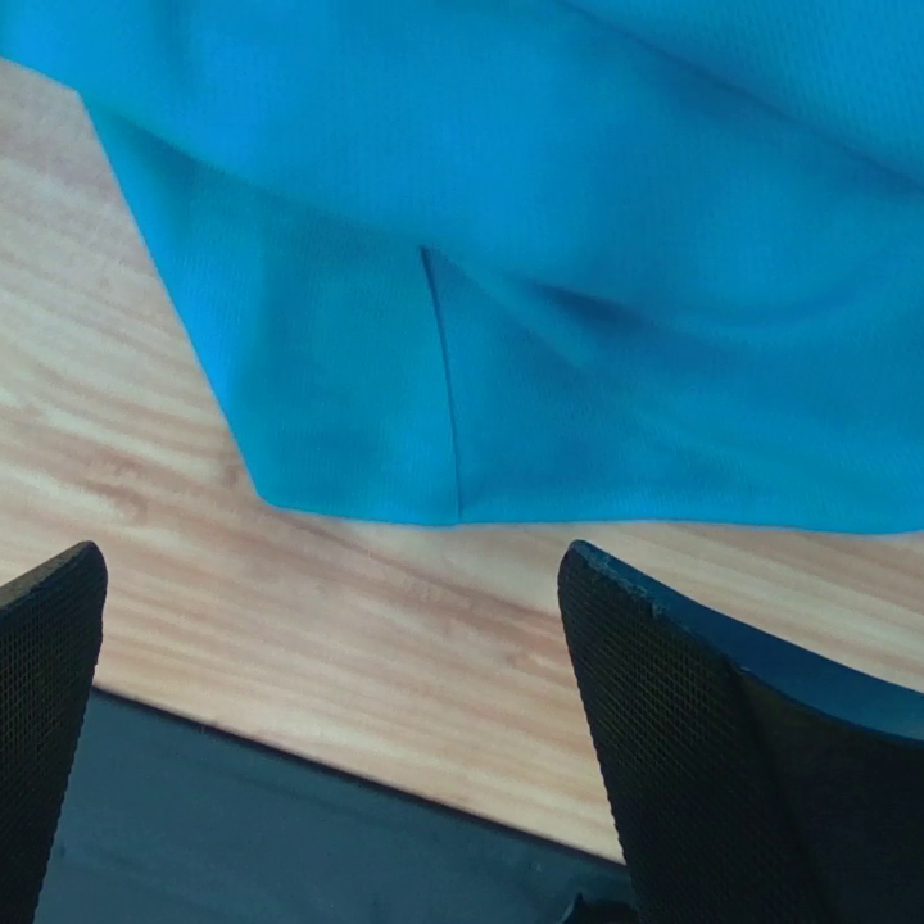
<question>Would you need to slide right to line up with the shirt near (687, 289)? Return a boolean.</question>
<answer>True</answer>
